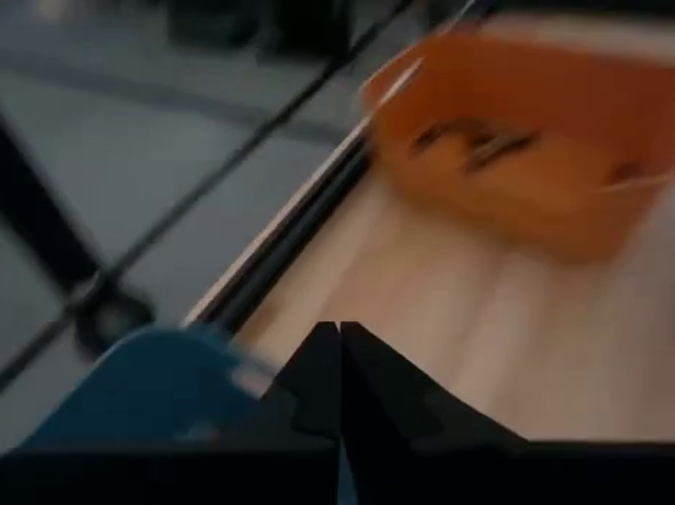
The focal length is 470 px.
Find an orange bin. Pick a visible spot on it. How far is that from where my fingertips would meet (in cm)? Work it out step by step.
Where the fingertips would meet: at (335, 344), depth ~ 11.0 cm
Orange bin: at (606, 114), depth ~ 35.0 cm
Ahead = object depth - fingertip depth = 35.0 - 11.0 = 24.0 cm
Right of the fingertips ~ 22.9 cm
Down from the fingertips ~ -13.3 cm
Distance = sqrt(ahead**2 + right**2 + down**2) = sqrt(24.0**2 + 22.9**2 + (-13.3)**2) = 35.7 cm
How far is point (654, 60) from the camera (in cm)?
31.3
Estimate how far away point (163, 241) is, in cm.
163.9
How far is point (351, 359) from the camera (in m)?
0.085
